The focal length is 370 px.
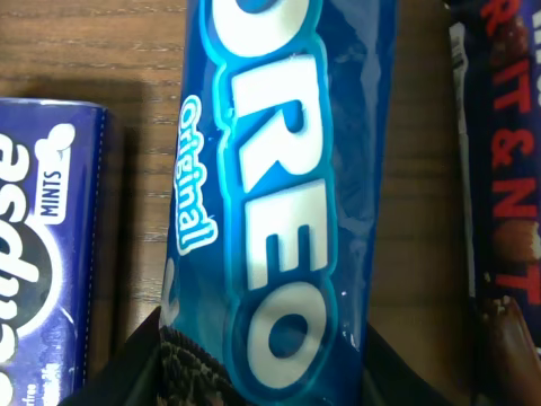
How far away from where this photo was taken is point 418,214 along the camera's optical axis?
0.103 meters

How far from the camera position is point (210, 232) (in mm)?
63

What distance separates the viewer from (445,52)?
106 millimetres

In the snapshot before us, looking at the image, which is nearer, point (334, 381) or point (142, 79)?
point (334, 381)

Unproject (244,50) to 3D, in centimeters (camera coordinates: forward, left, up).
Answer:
(6.3, 0.5, 2.7)

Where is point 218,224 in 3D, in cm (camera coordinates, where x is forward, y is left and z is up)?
(6.2, 0.9, -0.4)

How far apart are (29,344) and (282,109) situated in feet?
0.246

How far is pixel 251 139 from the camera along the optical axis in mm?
62

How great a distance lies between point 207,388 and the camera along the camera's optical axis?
0.202 feet

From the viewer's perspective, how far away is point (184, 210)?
2.57 inches

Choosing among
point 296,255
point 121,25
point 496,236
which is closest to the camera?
point 296,255

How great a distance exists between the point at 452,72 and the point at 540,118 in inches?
1.40

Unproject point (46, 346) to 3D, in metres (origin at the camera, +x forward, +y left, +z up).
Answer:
(0.078, 0.050, -0.032)

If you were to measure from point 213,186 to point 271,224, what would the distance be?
0.012 m

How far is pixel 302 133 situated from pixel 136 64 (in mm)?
68

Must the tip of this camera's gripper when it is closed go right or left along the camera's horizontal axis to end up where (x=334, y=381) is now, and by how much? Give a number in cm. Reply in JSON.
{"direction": "right", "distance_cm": 1.6}

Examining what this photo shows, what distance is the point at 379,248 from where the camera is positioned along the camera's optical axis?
10.2 cm

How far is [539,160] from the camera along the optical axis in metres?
0.076

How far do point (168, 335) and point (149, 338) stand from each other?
0.035ft

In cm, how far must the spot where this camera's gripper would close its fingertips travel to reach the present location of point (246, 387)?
3.6

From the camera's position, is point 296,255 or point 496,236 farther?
point 496,236

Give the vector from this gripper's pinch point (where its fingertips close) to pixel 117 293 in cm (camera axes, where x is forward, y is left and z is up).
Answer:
(0.5, 3.7, 0.9)

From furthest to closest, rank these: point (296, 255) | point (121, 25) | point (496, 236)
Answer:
point (121, 25)
point (496, 236)
point (296, 255)

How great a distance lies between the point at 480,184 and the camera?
3.52 inches

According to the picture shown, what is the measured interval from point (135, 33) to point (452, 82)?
3.64 inches

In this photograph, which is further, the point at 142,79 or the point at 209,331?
the point at 142,79
